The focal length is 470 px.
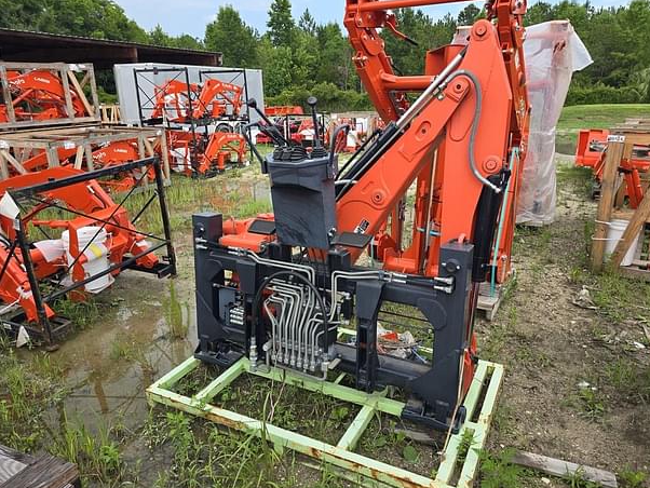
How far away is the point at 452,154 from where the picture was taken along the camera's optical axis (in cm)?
275

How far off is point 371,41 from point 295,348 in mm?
2165

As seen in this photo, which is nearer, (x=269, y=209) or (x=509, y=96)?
(x=509, y=96)

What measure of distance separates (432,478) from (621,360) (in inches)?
81.4

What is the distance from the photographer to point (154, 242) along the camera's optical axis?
252 inches

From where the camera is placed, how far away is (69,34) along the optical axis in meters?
36.8

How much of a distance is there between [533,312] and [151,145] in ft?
28.1

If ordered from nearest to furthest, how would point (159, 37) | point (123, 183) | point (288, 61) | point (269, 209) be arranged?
point (269, 209) → point (123, 183) → point (288, 61) → point (159, 37)

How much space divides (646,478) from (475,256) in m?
1.43

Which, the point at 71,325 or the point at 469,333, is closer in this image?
the point at 469,333

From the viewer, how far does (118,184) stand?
9387 millimetres

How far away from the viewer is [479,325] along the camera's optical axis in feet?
13.5

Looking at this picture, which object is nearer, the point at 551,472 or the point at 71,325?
the point at 551,472

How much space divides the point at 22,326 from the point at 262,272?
2.31 metres

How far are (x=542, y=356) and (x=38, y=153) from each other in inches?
351

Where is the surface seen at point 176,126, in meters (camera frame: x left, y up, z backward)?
(3.86, 3.05, -12.18)

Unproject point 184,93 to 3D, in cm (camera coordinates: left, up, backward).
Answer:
(375, 401, -1245)

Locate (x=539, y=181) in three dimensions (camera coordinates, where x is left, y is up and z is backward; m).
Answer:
(-3.04, 0.88, -6.62)

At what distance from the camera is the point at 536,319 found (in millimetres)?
4211

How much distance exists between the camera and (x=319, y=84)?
3754cm

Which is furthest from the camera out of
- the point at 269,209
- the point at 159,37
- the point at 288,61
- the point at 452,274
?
the point at 159,37

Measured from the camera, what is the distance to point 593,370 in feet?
11.2

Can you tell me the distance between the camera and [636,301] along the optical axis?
14.5 ft
